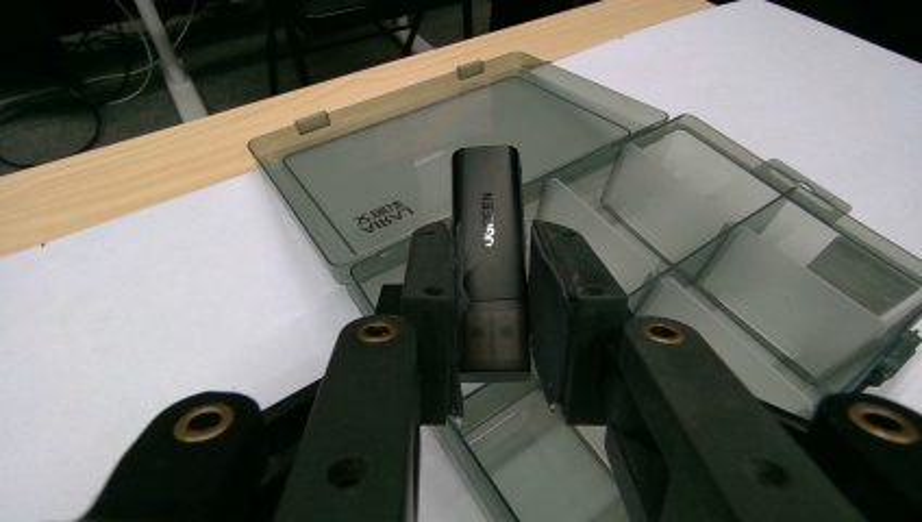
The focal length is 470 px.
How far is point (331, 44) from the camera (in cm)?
147.5
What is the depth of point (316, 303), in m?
0.211
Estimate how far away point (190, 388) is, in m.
0.183
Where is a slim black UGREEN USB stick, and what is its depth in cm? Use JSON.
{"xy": [494, 362], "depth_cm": 9.5}
